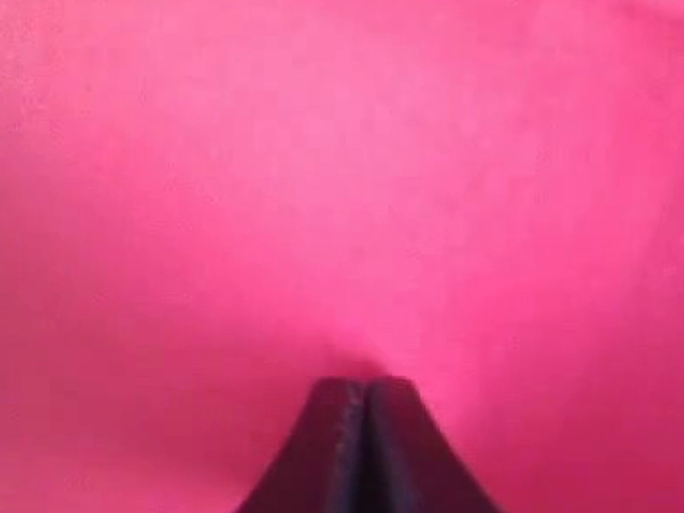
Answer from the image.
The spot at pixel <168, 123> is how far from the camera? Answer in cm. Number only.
11.4
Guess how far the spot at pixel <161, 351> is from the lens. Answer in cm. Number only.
12.1
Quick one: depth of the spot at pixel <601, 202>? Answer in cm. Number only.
11.2
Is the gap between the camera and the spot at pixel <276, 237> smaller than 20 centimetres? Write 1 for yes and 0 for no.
1
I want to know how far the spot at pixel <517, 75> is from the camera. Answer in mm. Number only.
109
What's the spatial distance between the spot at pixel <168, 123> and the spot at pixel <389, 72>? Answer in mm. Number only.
29
